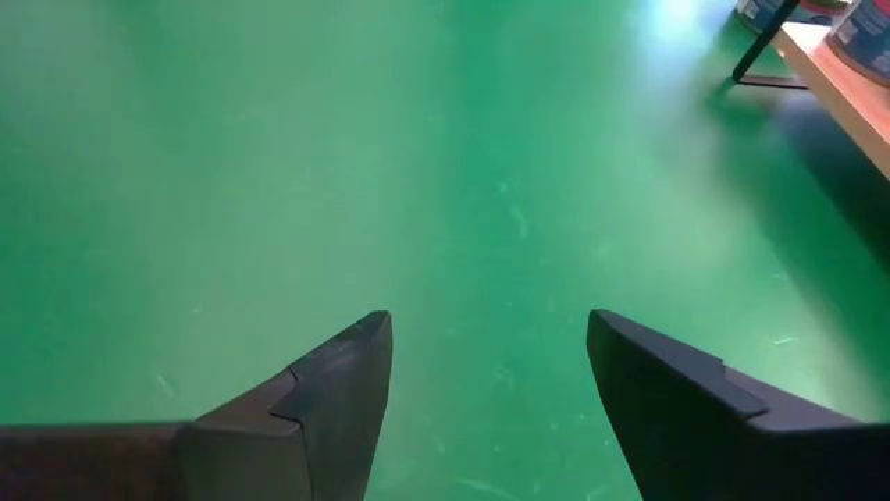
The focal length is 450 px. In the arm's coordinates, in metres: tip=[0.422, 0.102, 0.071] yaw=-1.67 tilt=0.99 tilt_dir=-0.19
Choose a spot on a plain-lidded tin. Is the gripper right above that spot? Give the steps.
Plain-lidded tin: at (860, 36)
Going straight down, the gripper lands at: (450, 419)
Error right in the picture ≈ 0.250 m
Error up in the picture ≈ 0.229 m
Picture right, in the arm's axes = (cos(yaw), sin(yaw)) = (cos(-1.67), sin(-1.67)) = (-0.099, -0.995)
Picture up, in the arm's axes = (-sin(yaw), cos(yaw)) = (0.995, -0.099)
Move = error right · picture right + error up · picture up = 0.250 · (-0.099, -0.995) + 0.229 · (0.995, -0.099) = (0.203, -0.271) m
Goal = tip + move = (0.422, 0.102) + (0.203, -0.271) = (0.625, -0.169) m
Distance to move = √(0.203² + (-0.271)²) = 0.339 m
Lined up (within 0.02 m)? 0.339 ≥ 0.02, so no
